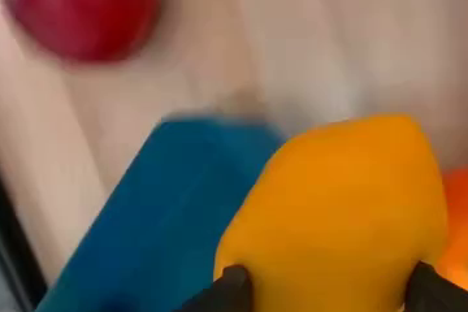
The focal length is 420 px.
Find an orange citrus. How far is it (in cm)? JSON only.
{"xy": [333, 242], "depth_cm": 9.4}
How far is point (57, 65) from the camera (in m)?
0.265
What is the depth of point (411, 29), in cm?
18.9
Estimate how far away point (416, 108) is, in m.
0.199
